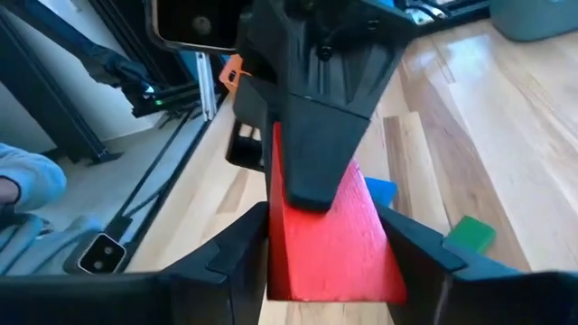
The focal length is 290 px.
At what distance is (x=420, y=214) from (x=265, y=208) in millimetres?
210

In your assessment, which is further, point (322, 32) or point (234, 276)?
point (322, 32)

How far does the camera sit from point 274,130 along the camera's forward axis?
0.381 feet

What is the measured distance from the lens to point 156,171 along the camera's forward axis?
7.343ft

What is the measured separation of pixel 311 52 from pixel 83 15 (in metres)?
2.820

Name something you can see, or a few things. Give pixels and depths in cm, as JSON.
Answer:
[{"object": "red block", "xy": [327, 236], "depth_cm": 8.1}]

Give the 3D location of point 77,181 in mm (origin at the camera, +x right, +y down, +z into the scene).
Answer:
(-1980, 171, 2653)

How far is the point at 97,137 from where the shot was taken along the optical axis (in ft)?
10.058

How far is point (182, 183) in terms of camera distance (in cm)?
44.4

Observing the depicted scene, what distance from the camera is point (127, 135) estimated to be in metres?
3.056

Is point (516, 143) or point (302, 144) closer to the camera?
point (302, 144)

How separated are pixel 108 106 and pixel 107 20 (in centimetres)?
95.5

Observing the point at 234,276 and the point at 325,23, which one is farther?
the point at 325,23

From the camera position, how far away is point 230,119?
21.50 inches

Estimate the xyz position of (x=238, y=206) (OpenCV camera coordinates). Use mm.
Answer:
(-68, 53, 362)

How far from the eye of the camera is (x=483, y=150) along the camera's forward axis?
294mm

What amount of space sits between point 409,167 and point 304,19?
24.6cm

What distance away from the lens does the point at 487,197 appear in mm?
256
